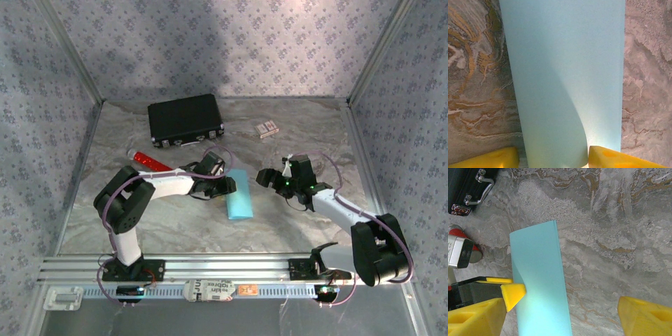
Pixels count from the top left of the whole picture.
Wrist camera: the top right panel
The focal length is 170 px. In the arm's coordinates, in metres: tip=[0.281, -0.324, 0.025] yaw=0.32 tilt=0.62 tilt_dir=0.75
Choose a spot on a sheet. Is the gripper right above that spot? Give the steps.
Sheet: at (568, 75)
Spot straight below the gripper: (551, 155)
Offset right in the picture ≈ 0.008 m
Offset up in the picture ≈ 0.045 m
Picture right, in the arm's axes = (cos(yaw), sin(yaw)) = (cos(0.32), sin(0.32)) = (0.949, 0.315)
Picture up, in the arm's axes = (-sin(yaw), cos(yaw)) = (-0.315, 0.949)
Move = offset right * picture right + offset up * picture up = 0.008 * (0.949, 0.315) + 0.045 * (-0.315, 0.949) = (-0.007, 0.045) m
Goal = tip + move = (0.281, -0.324) + (-0.007, 0.045) = (0.274, -0.279) m
Length of the move = sqrt((-0.007)^2 + 0.045^2) = 0.046 m
Lined up (within 0.02 m)? 0.046 >= 0.02, so no
